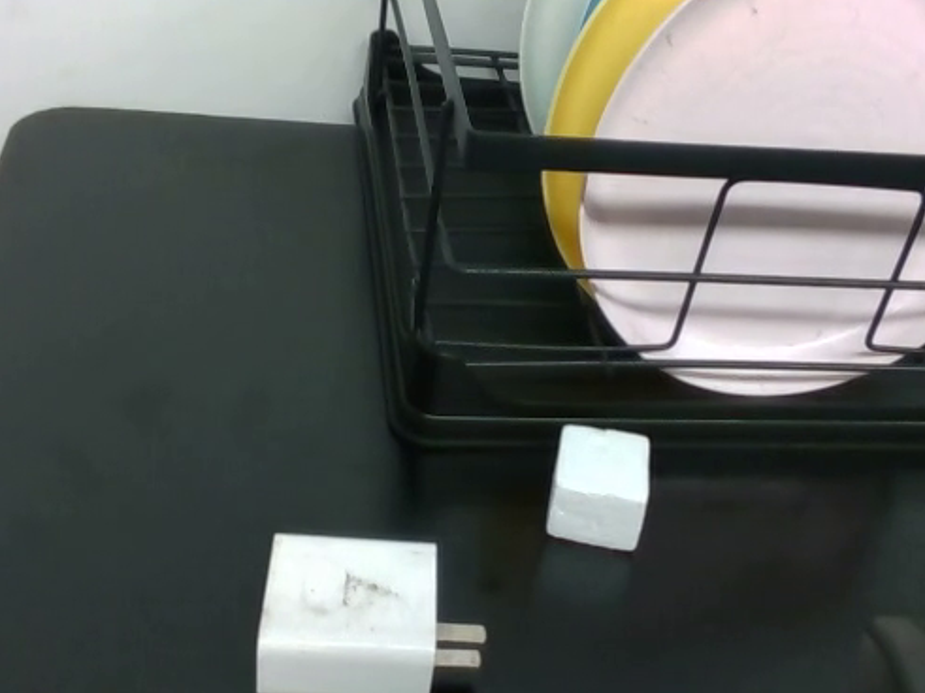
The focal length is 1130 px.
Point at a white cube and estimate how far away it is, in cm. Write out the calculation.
Pixel: (603, 467)
Edges: (591, 543), (611, 430)
Apparent size = sqrt((611 - 591)**2 + (543 - 430)**2) = 115 px
Real size ~ 4.5 cm
Distance = focal length * real size / apparent size = 1130 * 4.5 / 115 = 44.2 cm
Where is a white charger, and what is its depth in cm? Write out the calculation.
Pixel: (351, 631)
Edges: (262, 615), (482, 628)
Apparent size = sqrt((482 - 262)**2 + (628 - 615)**2) = 220 px
Real size ~ 6.9 cm
Distance = focal length * real size / apparent size = 1130 * 6.9 / 220 = 35.4 cm
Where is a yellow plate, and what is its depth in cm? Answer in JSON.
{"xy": [624, 31], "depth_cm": 43.2}
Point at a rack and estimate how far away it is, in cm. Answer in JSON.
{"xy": [502, 354], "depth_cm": 48.7}
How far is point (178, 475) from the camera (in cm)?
42.4
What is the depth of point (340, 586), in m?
0.353
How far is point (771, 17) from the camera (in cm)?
43.6
